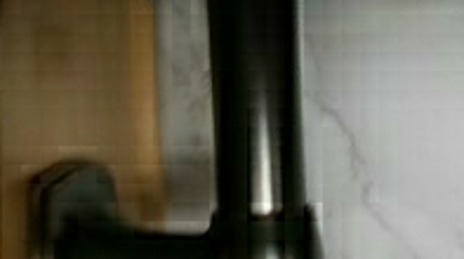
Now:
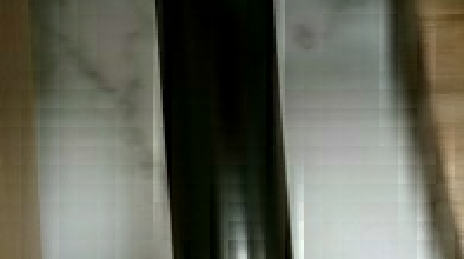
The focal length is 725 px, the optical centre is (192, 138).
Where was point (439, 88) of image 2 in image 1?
out of view
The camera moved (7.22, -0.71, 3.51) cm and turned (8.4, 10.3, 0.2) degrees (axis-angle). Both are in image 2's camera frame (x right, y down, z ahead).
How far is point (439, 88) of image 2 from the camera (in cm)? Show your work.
In image 1: out of view, so can't triangulate
Depth by eye: about 19.8 cm
